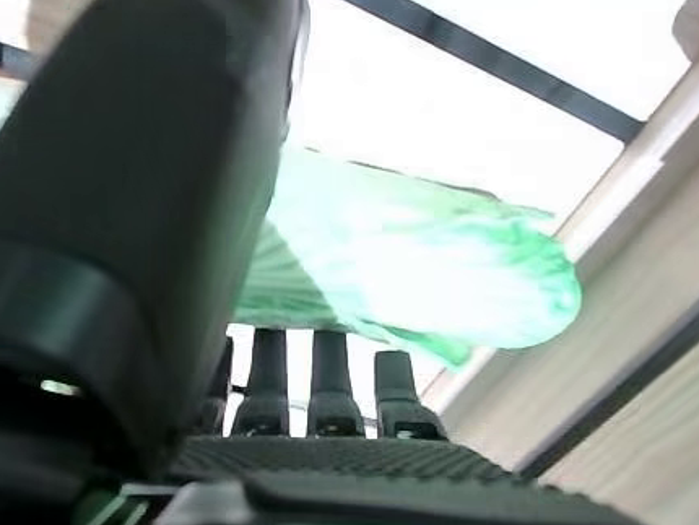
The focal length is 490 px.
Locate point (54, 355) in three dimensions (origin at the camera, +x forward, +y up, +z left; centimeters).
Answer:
(4.2, -0.9, 2.7)

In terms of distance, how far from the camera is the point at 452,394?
0.30m

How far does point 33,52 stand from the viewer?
0.593ft

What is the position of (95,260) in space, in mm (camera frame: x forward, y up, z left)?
(46, 0, 25)

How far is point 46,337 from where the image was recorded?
0.138 ft

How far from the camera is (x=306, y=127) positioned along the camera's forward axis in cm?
22.2

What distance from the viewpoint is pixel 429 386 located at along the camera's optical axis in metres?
0.31

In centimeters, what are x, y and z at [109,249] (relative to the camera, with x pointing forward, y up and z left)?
(4.8, 0.1, 2.4)

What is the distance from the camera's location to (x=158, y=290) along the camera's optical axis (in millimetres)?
51

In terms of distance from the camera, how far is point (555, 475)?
0.25 m

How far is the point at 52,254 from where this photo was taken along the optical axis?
45 mm

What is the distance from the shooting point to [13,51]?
0.18 metres
